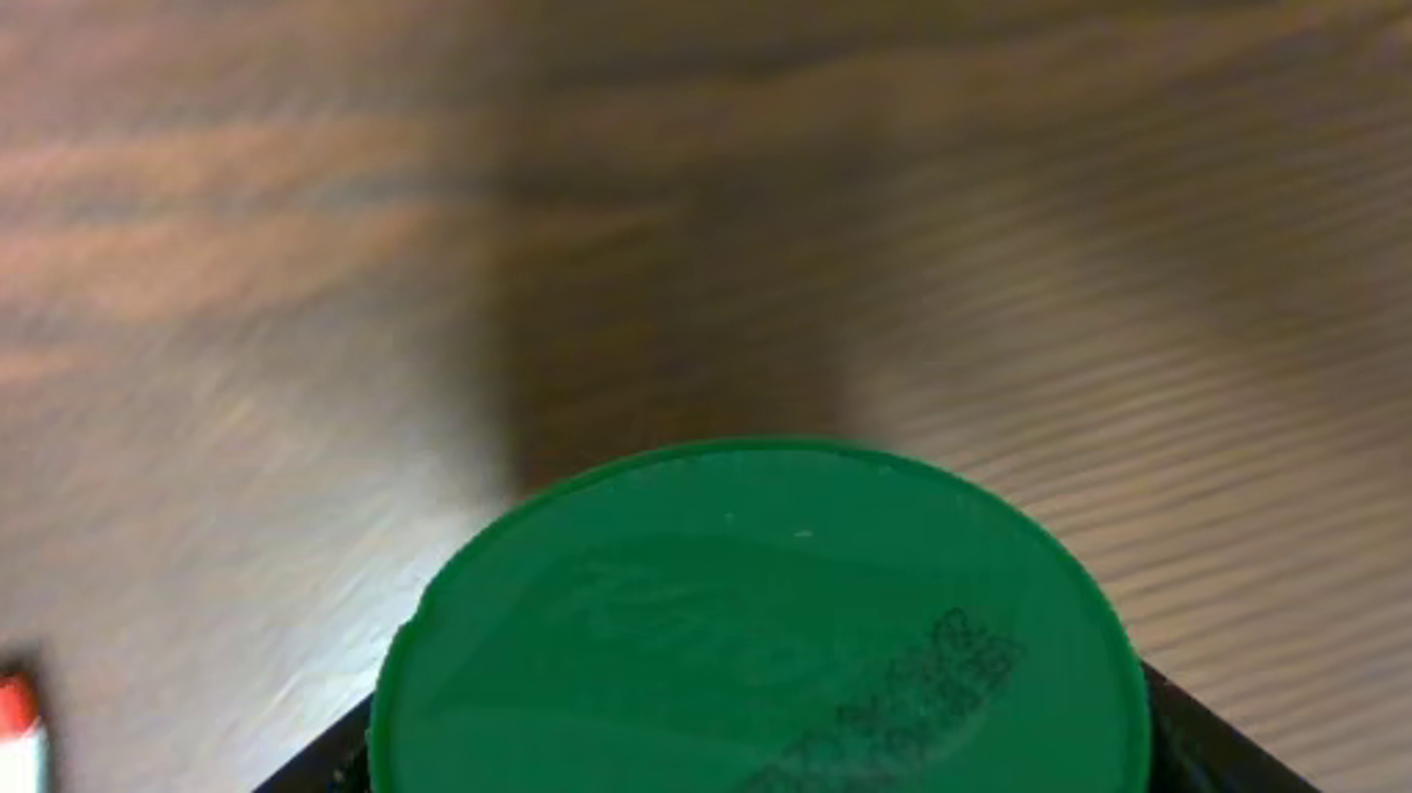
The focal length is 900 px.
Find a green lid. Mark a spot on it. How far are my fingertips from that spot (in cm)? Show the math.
Where the fingertips would meet: pixel (736, 742), depth ≈ 9.5 cm
Green lid: pixel (761, 683), depth ≈ 7.0 cm
Ahead = object depth − fingertip depth = 7.0 − 9.5 = -2.5 cm
Right of the fingertips ≈ 0.2 cm
Down from the fingertips ≈ -1.4 cm
Total distance = √(ahead² + right² + down²) = √((-2.5)² + 0.2² + (-1.4)²) = 2.9 cm
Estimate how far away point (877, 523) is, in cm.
8.1
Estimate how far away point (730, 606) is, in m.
0.075
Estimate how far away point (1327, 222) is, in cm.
17.5
